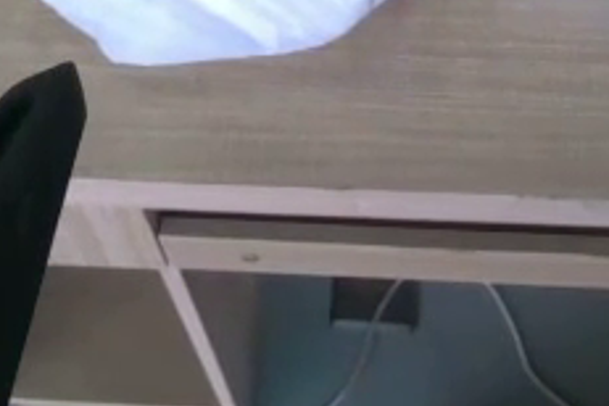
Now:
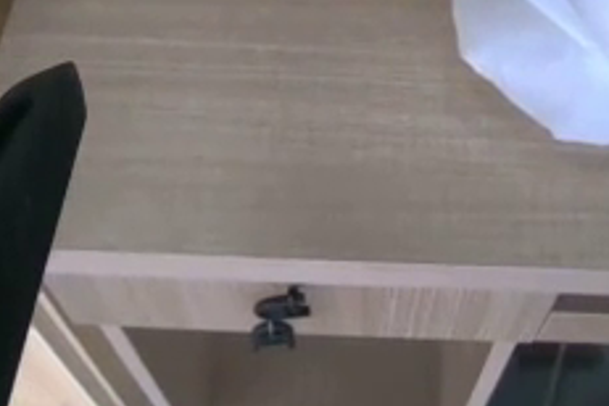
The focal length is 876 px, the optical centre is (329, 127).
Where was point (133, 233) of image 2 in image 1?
out of view
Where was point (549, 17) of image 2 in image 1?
out of view
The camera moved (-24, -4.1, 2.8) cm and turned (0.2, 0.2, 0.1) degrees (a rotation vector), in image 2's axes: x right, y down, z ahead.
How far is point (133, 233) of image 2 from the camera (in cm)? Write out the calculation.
Match in image 1: out of view, so can't triangulate
Depth by eye ≈ 43.1 cm
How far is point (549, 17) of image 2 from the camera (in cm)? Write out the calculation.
Match in image 1: out of view, so can't triangulate
Depth by eye ≈ 43.0 cm
